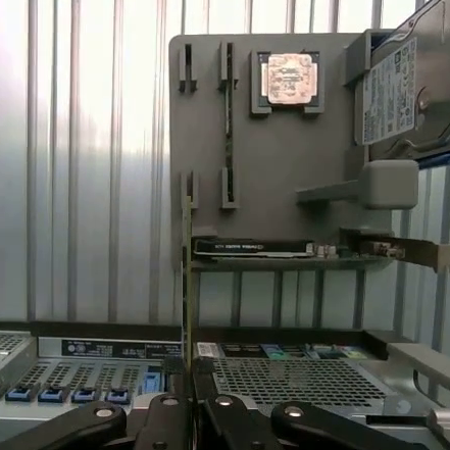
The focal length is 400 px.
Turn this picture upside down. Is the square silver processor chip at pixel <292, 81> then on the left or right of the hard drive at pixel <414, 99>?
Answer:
right
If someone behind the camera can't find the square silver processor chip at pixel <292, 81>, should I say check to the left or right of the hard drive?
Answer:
left
